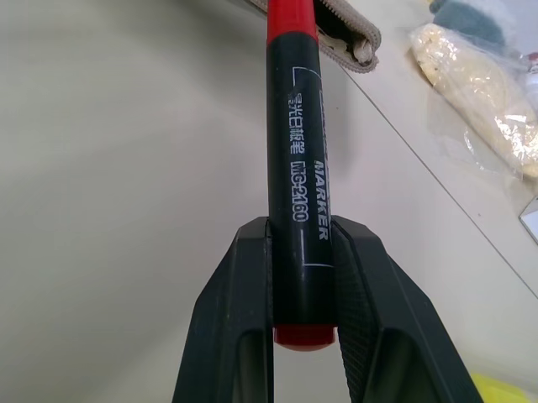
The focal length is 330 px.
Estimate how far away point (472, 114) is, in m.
0.321
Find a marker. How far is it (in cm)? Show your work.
Position in the image: (299, 201)
Opposite edges: (268, 176), (327, 173)
Apparent span = √((327 - 268)² + (176 - 173)²) = 59 px
Actual span ≈ 1.6 cm
Distance = focal length × actual span / apparent span = 330 × 1.6 / 59 = 8.9 cm
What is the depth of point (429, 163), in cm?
27.0
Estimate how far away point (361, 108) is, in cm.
25.9
